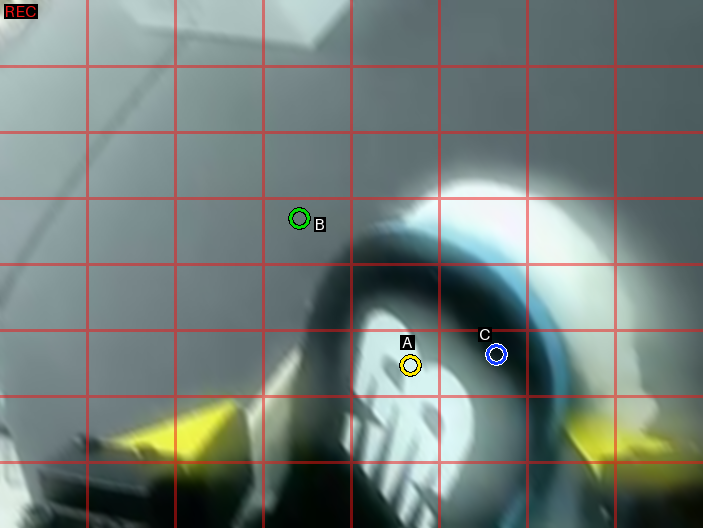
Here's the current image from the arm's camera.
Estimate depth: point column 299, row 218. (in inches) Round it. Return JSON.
{"value_in": 11}

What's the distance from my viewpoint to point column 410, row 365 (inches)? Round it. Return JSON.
{"value_in": 4}

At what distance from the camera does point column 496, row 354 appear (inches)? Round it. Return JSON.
{"value_in": 4}

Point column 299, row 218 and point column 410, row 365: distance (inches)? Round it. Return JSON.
{"value_in": 7}

